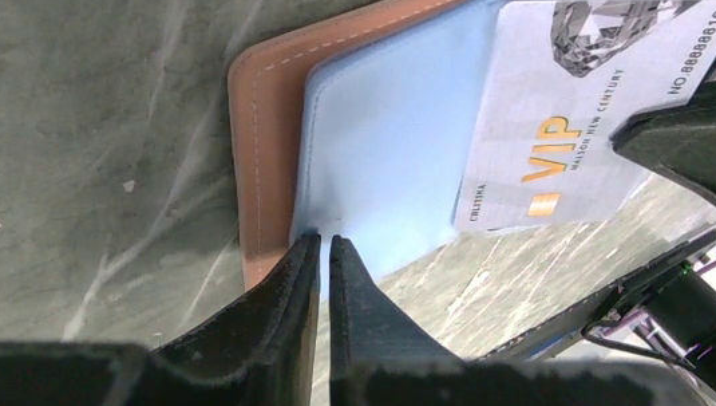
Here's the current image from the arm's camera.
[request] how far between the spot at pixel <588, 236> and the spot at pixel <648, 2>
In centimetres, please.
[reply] 22.6cm
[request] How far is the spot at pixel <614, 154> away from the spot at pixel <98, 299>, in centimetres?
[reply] 14.2cm
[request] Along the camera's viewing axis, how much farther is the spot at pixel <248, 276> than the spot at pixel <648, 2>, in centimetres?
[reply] 2.2cm
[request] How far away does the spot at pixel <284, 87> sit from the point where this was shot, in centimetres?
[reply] 10.7cm
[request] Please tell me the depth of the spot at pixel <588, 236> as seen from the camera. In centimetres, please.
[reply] 33.2cm
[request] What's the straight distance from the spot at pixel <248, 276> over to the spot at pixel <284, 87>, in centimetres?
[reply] 5.9cm
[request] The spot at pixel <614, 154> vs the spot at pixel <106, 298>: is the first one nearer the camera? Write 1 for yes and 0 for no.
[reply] 0
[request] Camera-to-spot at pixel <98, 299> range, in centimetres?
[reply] 12.7cm
